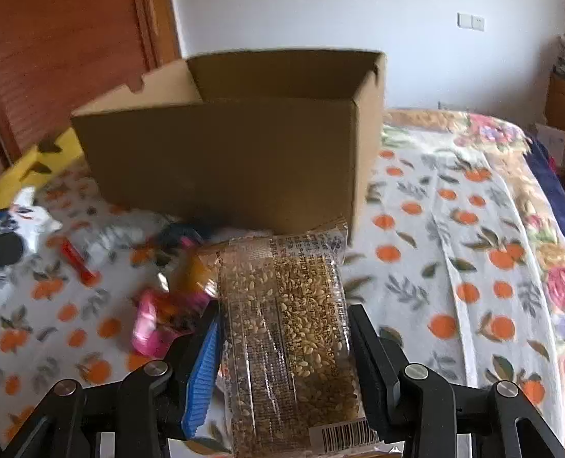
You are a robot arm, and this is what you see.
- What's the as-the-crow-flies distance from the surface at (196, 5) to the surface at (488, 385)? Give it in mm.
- 2398 millimetres
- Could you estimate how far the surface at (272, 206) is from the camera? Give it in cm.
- 25.4 centimetres
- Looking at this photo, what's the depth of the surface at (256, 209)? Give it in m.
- 0.263 metres
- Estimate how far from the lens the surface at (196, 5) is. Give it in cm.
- 173.6 centimetres
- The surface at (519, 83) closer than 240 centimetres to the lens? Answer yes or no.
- yes
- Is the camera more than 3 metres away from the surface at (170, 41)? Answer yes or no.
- no
